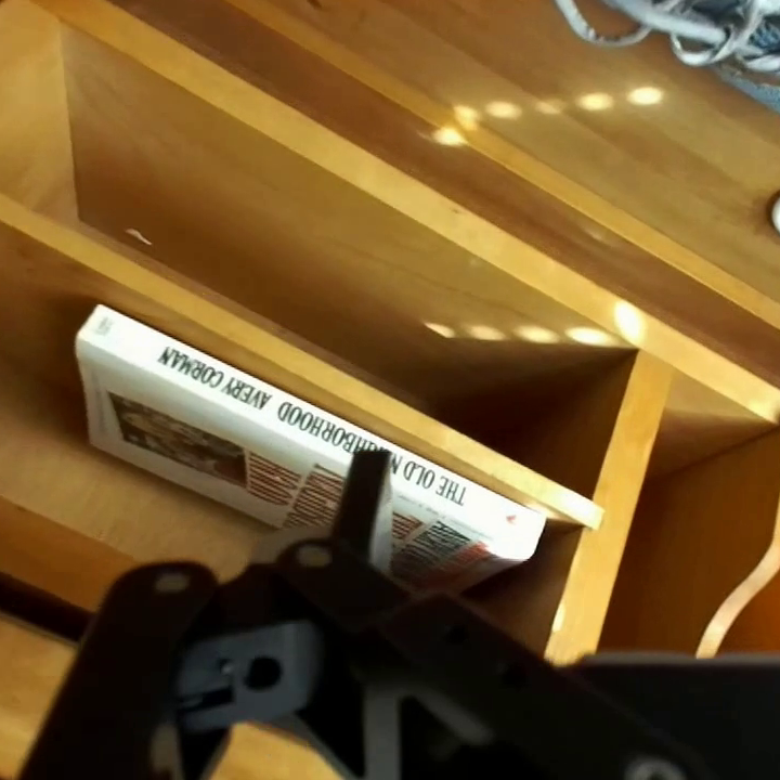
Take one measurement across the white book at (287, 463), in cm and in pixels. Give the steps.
True size ≈ 17.7 cm
Edge pixels: (77, 366), (512, 567)
Apparent size = √((512 − 77)² + (567 − 366)²) = 479 px
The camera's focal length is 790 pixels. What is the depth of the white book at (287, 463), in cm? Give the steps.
Distance from the camera = focal length × true size ÷ apparent size = 790 × 17.7 ÷ 479 = 29.2 cm
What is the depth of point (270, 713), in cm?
11.6
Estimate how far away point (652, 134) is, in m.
0.44
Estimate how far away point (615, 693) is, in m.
0.09
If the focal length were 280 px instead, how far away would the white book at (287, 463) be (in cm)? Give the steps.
Distance from the camera = focal length × true size ÷ apparent size = 280 × 17.7 ÷ 479 = 10.3 cm
